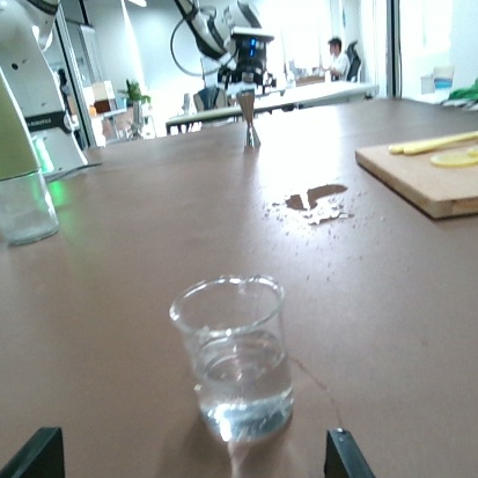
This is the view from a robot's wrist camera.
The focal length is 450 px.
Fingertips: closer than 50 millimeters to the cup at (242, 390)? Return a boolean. True
